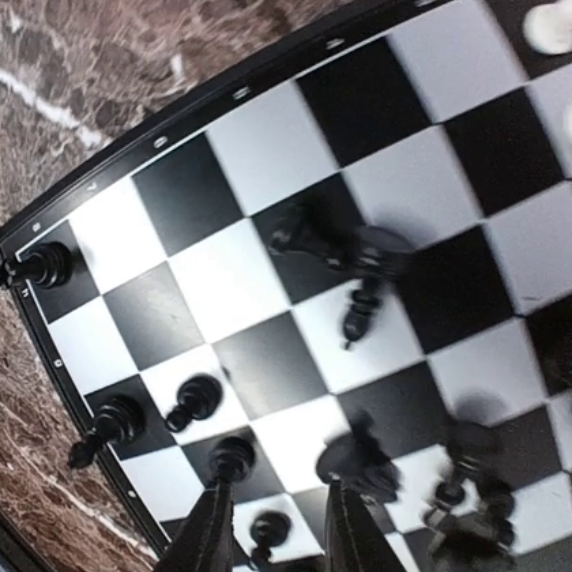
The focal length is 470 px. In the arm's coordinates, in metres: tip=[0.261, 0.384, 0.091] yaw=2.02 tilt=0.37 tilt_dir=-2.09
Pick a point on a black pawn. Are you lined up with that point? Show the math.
Black pawn: pixel (200, 394)
Going straight down, the gripper lands at: (317, 405)
Offset right in the picture ≈ -0.039 m
Offset up in the picture ≈ 0.002 m
Picture right, in the arm's axes = (cos(yaw), sin(yaw)) = (cos(2.02), sin(2.02)) = (-0.434, 0.901)
Picture up, in the arm's axes = (-sin(yaw), cos(yaw)) = (-0.901, -0.434)
Move = offset right * picture right + offset up * picture up = -0.039 * (-0.434, 0.901) + 0.002 * (-0.901, -0.434) = (0.015, -0.036) m
Target = tip + move = (0.261, 0.384) + (0.015, -0.036) = (0.276, 0.348) m
Length of the move = sqrt(0.015^2 + (-0.036)^2) = 0.039 m
Lined up (within 0.02 m)? 0.039 >= 0.02, so no
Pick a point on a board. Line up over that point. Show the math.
Board: pixel (409, 117)
Going straight down, the gripper lands at: (317, 405)
Offset right in the picture ≈ 0.027 m
Offset up in the picture ≈ 0.091 m
Picture right, in the arm's axes = (cos(yaw), sin(yaw)) = (cos(2.02), sin(2.02)) = (-0.434, 0.901)
Picture up, in the arm's axes = (-sin(yaw), cos(yaw)) = (-0.901, -0.434)
Move = offset right * picture right + offset up * picture up = 0.027 * (-0.434, 0.901) + 0.091 * (-0.901, -0.434) = (-0.094, -0.015) m
Target = tip + move = (0.261, 0.384) + (-0.094, -0.015) = (0.167, 0.369) m
Length of the move = sqrt((-0.094)^2 + (-0.015)^2) = 0.095 m
Already lined up (within 0.02 m)? 0.095 >= 0.02, so no
